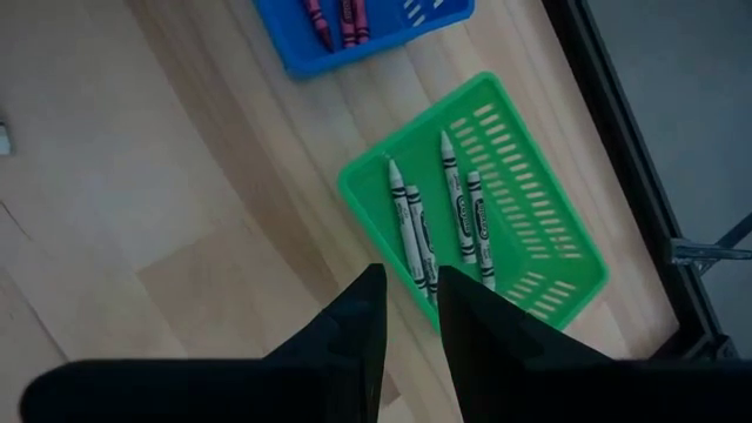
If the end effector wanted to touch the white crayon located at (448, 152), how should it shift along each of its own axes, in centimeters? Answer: right: 4 centimetres / up: 0 centimetres / forward: 16 centimetres
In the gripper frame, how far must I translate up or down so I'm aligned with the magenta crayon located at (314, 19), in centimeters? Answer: up: 9 centimetres
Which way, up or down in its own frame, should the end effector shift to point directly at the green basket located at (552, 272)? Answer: down
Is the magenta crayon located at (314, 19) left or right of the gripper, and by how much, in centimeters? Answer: left: 5 centimetres
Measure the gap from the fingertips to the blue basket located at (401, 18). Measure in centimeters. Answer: 21 centimetres
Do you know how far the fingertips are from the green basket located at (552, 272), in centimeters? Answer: 19 centimetres
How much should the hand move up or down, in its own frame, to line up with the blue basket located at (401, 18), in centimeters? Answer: up: 9 centimetres
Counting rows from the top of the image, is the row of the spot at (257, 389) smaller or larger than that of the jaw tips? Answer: larger
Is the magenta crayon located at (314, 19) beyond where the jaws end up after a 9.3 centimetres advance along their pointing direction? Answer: yes
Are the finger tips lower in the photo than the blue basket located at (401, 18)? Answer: yes
